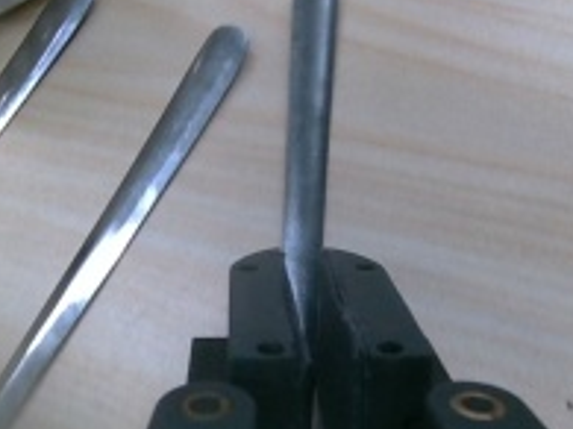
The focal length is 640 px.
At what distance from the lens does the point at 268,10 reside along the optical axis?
0.15 meters

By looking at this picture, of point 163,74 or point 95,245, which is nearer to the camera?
point 95,245

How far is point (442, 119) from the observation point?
0.452ft

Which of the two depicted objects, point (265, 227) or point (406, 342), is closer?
point (406, 342)

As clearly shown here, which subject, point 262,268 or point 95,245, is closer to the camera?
point 262,268

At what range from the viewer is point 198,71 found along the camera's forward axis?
0.473ft

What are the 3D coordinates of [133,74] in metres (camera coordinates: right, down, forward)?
(-0.035, -0.032, 0.147)

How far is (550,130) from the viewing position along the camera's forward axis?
5.33 inches

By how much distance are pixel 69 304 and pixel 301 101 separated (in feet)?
0.21

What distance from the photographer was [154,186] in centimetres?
13.1

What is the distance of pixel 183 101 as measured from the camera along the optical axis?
0.463ft

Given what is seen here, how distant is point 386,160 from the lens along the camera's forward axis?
5.24 inches

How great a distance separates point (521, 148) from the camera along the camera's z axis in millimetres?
134

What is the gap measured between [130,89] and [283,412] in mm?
95

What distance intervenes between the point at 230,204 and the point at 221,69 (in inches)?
1.34

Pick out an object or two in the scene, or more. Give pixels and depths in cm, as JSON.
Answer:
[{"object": "steel spoon", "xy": [307, 133], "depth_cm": 13.6}]

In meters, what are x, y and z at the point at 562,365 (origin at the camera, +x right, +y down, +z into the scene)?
(0.047, 0.026, 0.111)

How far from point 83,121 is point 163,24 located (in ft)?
0.10
